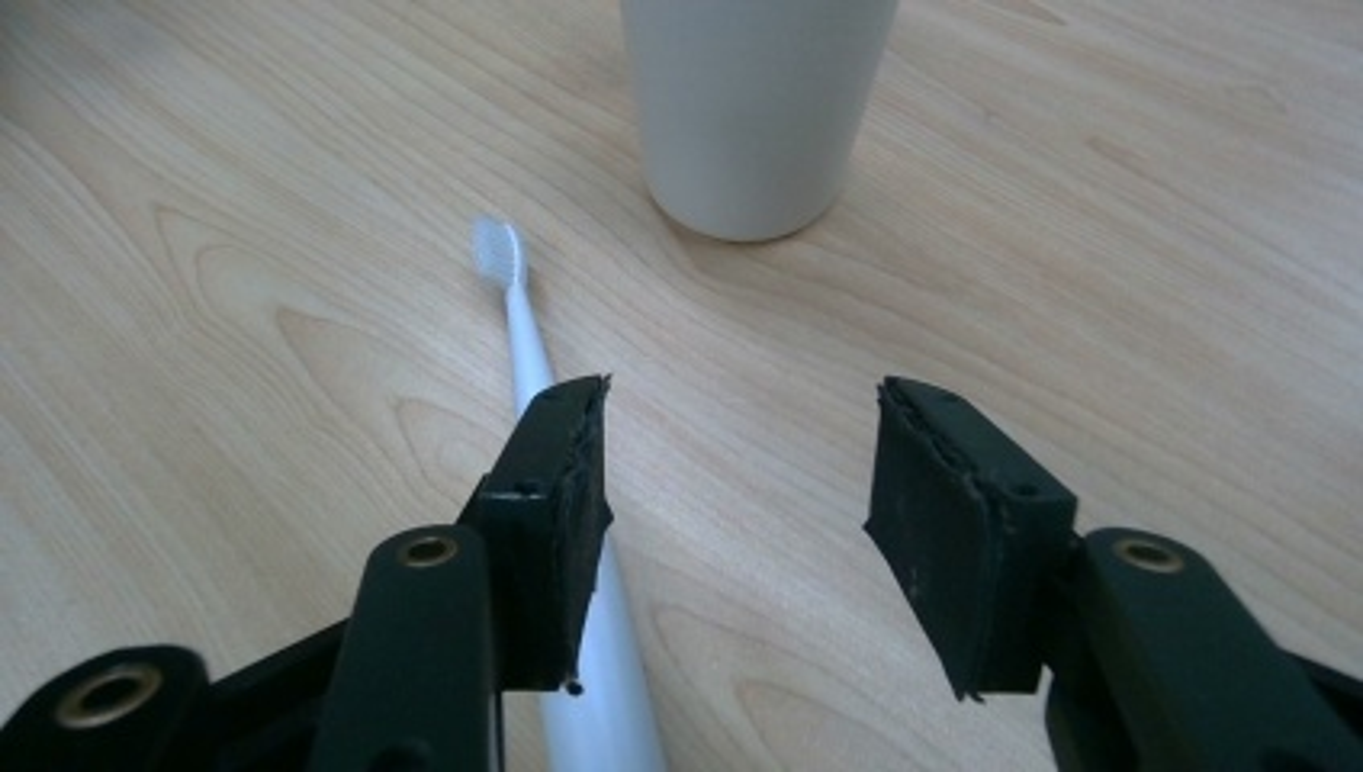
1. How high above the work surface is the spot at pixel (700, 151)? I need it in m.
Its height is 0.039 metres.
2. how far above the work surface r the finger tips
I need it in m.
The tips are 0.085 metres up.
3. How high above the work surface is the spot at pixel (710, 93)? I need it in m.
It's 0.061 metres up.
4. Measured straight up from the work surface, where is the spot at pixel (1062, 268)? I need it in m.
It's 0.000 metres up.
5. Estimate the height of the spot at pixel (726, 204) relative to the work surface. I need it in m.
Its height is 0.019 metres.
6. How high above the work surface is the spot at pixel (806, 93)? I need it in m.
It's 0.060 metres up.
